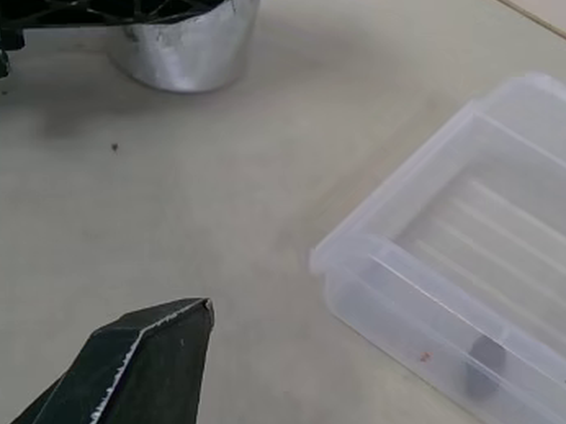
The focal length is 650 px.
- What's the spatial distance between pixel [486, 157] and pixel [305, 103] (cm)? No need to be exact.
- About 7 centimeters.
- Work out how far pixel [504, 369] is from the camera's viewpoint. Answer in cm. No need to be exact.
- Estimated at 18 centimeters.
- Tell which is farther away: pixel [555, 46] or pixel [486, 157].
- Pixel [555, 46].
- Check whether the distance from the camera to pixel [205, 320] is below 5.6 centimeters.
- No
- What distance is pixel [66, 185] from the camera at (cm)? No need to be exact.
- It's 22 centimeters away.
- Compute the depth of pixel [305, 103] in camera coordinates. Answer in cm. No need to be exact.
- Maybe 26 centimeters.
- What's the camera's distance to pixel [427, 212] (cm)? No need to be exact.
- 23 centimeters from the camera.
